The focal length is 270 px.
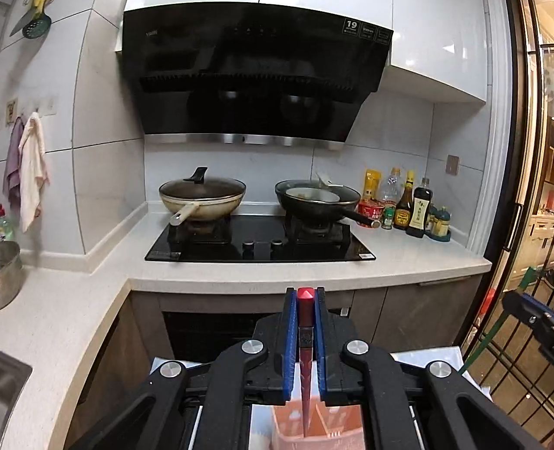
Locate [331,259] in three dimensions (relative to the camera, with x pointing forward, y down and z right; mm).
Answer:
(851, 111, 174)

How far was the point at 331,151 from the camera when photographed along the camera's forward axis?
121.0 centimetres

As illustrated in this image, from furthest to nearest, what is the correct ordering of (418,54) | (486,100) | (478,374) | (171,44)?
(478,374), (486,100), (418,54), (171,44)

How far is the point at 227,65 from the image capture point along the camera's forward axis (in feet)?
2.403

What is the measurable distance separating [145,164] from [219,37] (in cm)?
69.2

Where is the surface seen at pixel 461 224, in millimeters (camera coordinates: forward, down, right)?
(1022, -3, 847)

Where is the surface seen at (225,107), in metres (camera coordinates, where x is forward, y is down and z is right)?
(0.972, -0.459, -0.212)

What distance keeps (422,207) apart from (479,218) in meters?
0.272

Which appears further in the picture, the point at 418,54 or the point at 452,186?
the point at 452,186

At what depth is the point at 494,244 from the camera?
85.5 centimetres

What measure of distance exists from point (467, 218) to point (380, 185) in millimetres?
477

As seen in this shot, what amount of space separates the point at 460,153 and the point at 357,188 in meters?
0.554

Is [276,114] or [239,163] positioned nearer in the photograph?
[276,114]

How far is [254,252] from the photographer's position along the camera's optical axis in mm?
865

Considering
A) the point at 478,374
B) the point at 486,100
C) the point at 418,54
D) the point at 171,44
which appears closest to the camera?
the point at 171,44

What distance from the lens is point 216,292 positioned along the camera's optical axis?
70.5 centimetres

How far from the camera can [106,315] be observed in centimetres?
50.8

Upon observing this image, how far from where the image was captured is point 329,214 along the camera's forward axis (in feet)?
2.941

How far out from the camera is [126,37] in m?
0.605

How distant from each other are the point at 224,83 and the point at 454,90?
0.906m

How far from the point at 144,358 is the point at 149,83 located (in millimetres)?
953

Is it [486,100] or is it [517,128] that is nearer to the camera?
[517,128]

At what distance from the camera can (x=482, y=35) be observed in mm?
685
